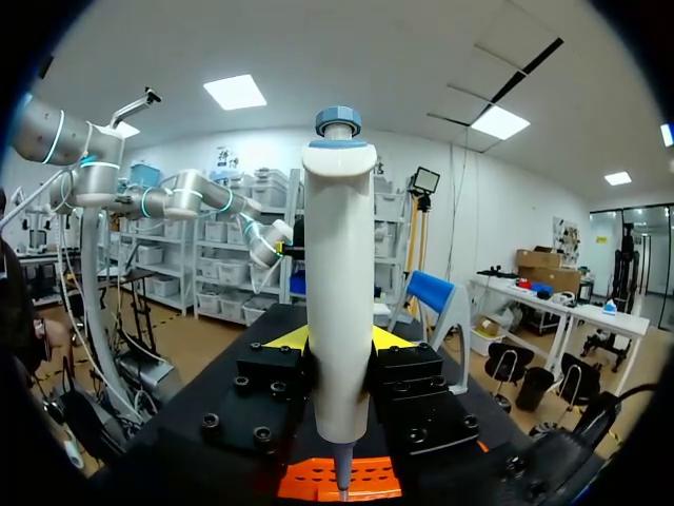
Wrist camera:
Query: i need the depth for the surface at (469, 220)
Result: Around 2713 millimeters.
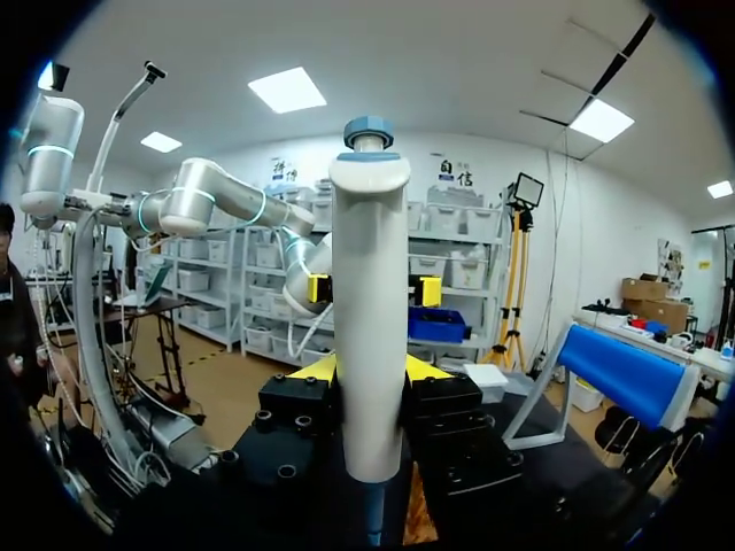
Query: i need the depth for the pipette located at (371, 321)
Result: Around 77 millimeters.
